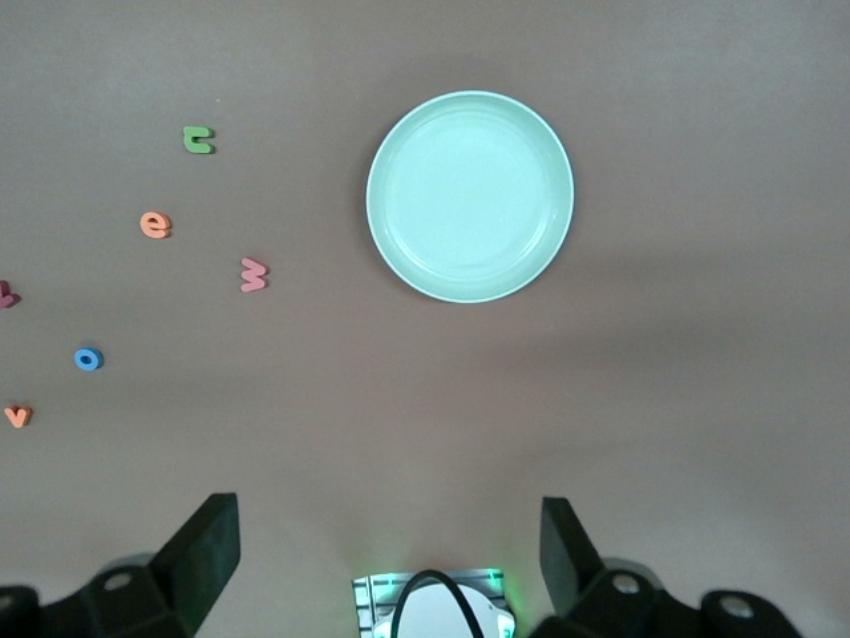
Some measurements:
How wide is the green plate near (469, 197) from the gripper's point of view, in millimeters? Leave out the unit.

198

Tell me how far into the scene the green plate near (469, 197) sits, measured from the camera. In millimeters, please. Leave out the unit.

505

